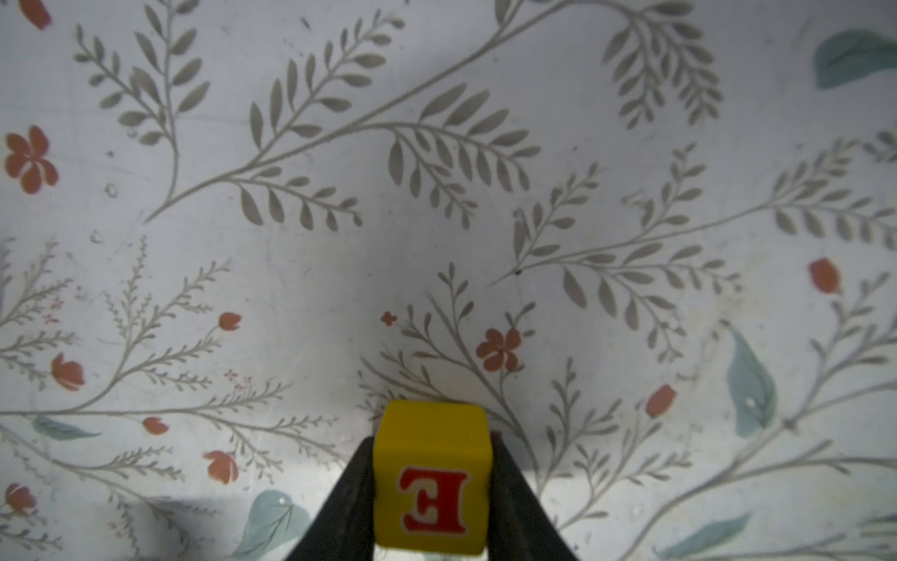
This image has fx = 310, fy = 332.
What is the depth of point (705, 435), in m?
0.09
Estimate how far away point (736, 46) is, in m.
0.07
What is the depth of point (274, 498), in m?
0.10
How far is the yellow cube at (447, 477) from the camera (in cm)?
7.5
